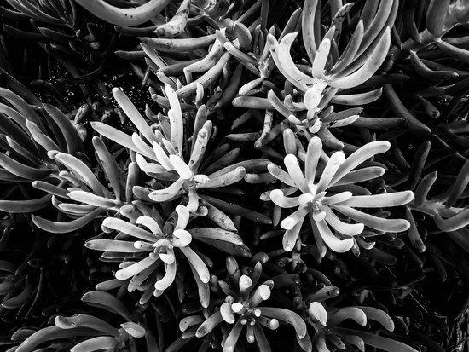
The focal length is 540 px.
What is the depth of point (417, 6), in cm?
38.8
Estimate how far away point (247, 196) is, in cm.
43.8
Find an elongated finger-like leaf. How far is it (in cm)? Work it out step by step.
Pixel: (65, 225)
Opposite edges: (37, 226), (103, 210)
Span in pixels = √((103 - 37)² + (226 - 210)²) = 68 px
Real span ≈ 4.8 cm
Depth = focal length · real span / span in pixels = 540 · 4.8 / 68 = 38.1 cm
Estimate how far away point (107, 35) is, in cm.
46.1
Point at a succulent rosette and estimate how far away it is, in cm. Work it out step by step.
Pixel: (333, 197)
Opposite edges: (270, 192), (410, 200)
Span in pixels = √((410 - 270)² + (200 - 192)²) = 140 px
Real span ≈ 9.1 cm
Depth = focal length · real span / span in pixels = 540 · 9.1 / 140 = 35.1 cm
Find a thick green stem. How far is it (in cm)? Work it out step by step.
Pixel: (413, 46)
Opposite edges: (392, 58), (432, 34)
Span in pixels = √((432 - 392)² + (58 - 34)²) = 47 px
Real span ≈ 3.5 cm
Depth = focal length · real span / span in pixels = 540 · 3.5 / 47 = 40.2 cm
